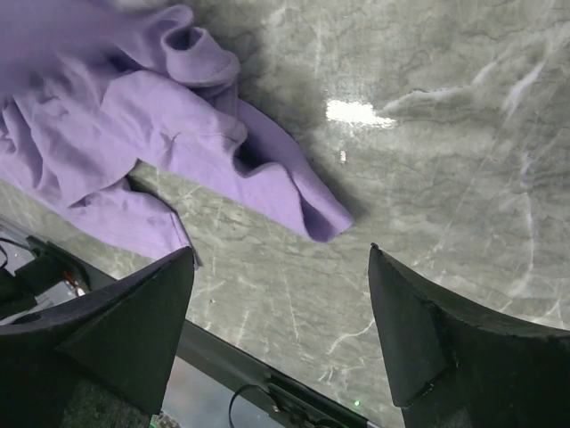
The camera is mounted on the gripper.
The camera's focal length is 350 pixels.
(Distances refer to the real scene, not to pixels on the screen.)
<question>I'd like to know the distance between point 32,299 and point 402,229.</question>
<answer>about 68.0 cm</answer>
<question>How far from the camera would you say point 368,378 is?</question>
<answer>about 31.1 cm</answer>
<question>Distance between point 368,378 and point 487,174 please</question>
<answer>about 22.2 cm</answer>
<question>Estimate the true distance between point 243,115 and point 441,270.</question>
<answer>about 15.4 cm</answer>
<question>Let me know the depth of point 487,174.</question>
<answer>about 16.8 cm</answer>
